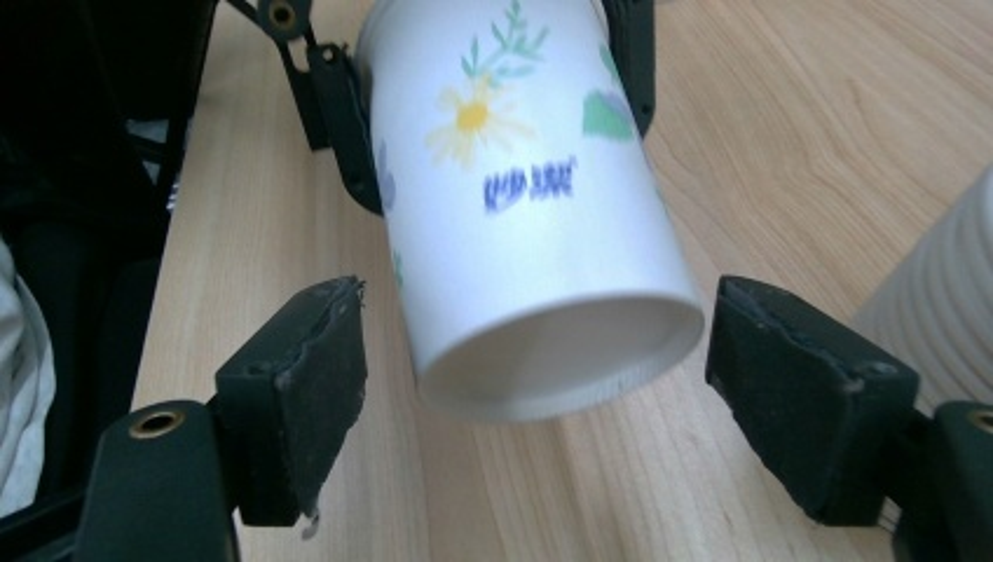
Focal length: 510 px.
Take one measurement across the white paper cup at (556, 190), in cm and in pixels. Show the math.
Real size ≈ 5.1 cm
Endpoints: (388, 223), (650, 172)
Size in pixels = √((650 - 388)² + (223 - 172)²) = 267 px
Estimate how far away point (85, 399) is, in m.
0.234
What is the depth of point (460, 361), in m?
0.089
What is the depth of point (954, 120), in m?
0.225
